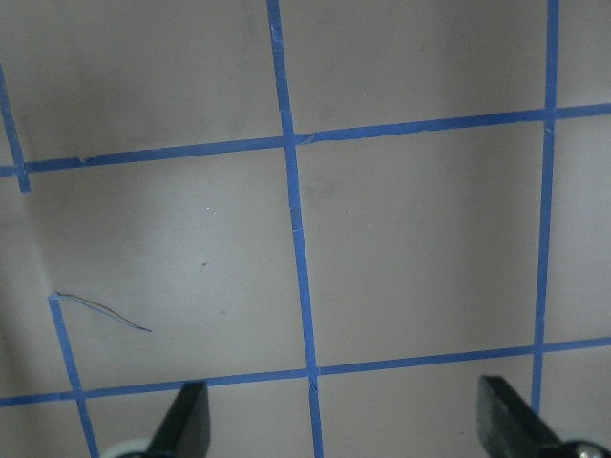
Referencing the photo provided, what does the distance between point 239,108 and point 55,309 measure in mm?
271

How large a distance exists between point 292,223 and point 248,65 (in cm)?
14.8

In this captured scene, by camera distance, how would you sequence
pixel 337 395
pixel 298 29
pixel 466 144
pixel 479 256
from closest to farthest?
pixel 298 29 → pixel 466 144 → pixel 479 256 → pixel 337 395

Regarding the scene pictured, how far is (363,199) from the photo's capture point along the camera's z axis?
41.9cm

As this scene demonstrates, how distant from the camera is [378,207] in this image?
1.382ft

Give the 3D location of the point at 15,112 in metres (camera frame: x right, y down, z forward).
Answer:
(-0.262, -0.101, 0.388)

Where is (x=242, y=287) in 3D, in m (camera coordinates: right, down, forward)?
(-0.069, 0.061, 0.438)

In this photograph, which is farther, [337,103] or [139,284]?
[139,284]

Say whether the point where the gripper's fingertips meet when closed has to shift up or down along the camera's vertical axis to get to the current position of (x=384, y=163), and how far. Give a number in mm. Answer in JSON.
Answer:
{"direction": "up", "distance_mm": 118}

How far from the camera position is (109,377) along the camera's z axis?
18.08 inches

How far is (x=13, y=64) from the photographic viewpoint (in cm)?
37.8

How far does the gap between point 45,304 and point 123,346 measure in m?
0.09

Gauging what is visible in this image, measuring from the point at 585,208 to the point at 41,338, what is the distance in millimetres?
556

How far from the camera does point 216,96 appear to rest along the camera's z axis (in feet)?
1.28

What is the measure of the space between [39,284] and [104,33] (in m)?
0.24

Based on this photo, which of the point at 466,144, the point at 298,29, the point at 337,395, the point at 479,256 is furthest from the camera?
the point at 337,395

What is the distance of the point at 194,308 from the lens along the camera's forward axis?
44.3 cm

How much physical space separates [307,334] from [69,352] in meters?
0.24

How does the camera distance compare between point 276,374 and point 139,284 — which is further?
point 276,374

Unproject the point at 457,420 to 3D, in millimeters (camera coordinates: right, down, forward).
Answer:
(162, 215, 486)

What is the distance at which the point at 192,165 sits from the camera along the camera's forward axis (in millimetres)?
406

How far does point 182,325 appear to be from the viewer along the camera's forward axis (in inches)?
17.60

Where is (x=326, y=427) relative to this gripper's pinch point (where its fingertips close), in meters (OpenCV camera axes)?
(0.006, 0.162, 0.324)

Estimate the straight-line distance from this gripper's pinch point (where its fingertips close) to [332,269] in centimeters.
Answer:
27.7

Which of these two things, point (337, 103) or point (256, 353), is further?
point (256, 353)

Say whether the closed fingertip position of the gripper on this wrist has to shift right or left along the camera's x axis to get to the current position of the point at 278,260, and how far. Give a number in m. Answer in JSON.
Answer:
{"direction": "left", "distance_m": 0.043}

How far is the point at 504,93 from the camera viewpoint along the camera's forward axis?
0.40 metres
